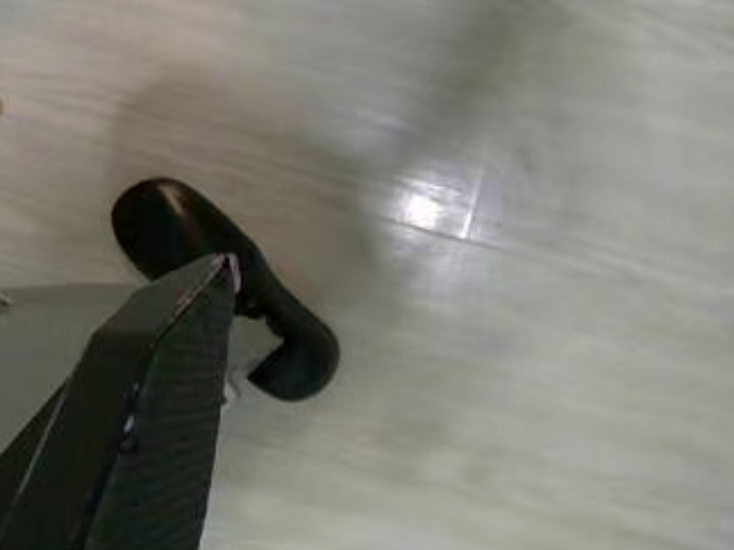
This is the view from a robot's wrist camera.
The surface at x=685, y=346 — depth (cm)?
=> Its depth is about 64.3 cm.
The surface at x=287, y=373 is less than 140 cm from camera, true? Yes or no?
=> yes
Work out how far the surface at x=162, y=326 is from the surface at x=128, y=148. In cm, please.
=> About 54.3 cm.
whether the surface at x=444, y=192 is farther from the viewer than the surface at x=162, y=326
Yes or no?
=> yes
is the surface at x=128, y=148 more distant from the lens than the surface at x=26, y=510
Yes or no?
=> yes
